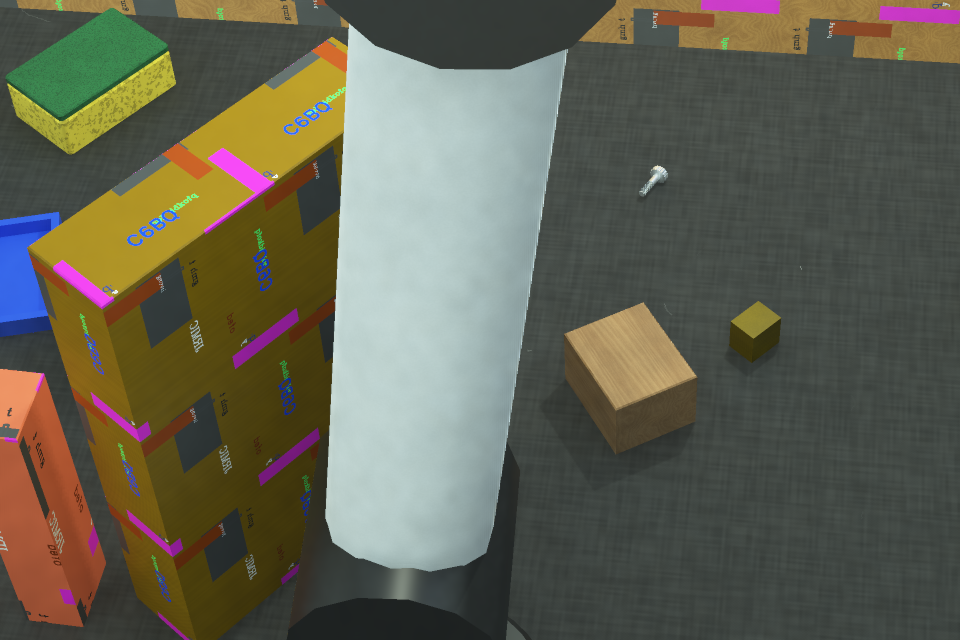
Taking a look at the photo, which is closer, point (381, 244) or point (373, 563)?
point (381, 244)

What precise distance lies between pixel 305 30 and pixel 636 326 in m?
0.415

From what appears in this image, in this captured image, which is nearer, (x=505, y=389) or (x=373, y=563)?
(x=505, y=389)

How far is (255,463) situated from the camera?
1139mm

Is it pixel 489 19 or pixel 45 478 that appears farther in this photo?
pixel 45 478

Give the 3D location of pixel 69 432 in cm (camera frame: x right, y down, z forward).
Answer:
(-26.0, 7.1, 131.4)

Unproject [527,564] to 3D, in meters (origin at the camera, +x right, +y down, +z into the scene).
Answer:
(0.028, 0.145, 1.230)

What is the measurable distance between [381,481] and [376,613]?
0.261ft

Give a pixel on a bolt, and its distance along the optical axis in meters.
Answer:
(656, 177), 1.424 meters

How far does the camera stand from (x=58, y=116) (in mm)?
1451

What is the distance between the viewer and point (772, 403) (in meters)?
1.300

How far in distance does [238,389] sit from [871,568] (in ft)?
1.290

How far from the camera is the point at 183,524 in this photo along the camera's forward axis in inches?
44.00

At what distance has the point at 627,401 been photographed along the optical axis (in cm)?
125.0

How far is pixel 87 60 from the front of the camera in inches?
58.53

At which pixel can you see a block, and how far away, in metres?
[755,331], 1.308 metres

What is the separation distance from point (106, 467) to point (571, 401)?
1.061 feet

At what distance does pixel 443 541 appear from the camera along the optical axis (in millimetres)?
958

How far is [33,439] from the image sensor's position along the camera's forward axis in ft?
3.625
